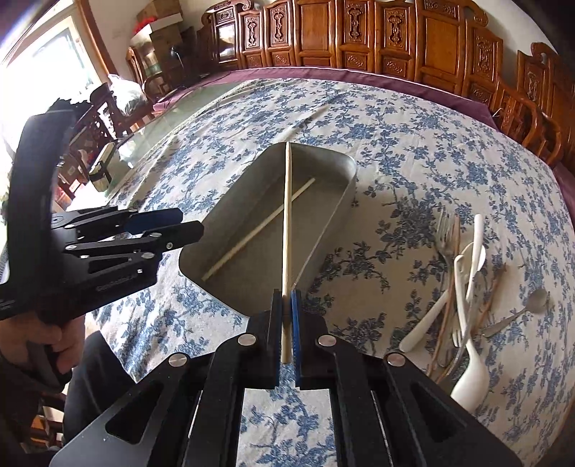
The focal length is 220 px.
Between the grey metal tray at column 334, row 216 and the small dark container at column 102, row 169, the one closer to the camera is the grey metal tray.
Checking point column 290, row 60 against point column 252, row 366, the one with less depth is point column 252, row 366.
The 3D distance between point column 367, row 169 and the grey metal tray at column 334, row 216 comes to 14.5 cm.
